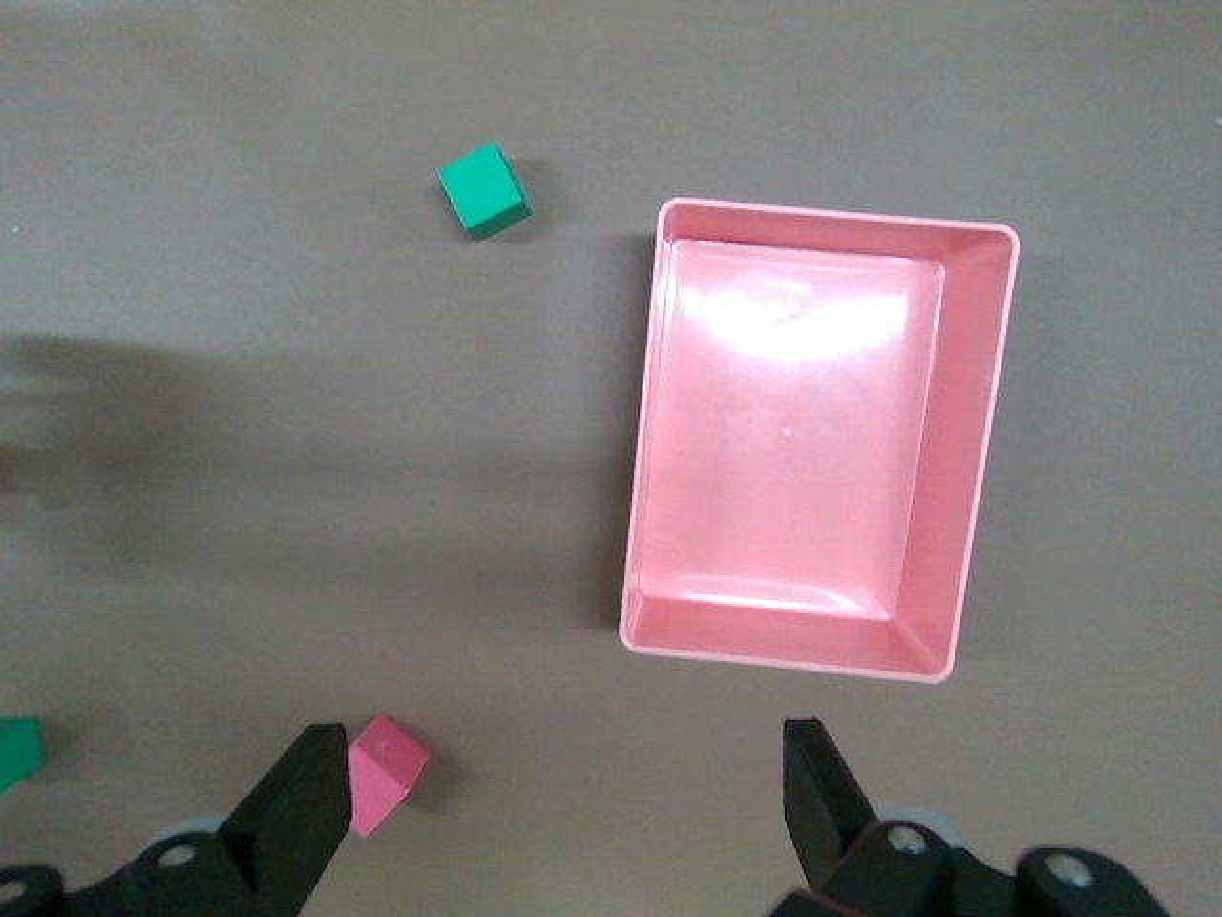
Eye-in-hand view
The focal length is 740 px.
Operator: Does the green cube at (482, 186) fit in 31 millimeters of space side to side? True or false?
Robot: False
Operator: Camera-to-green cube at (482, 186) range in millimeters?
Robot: 552 millimeters
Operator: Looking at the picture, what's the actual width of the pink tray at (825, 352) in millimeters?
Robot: 260 millimeters
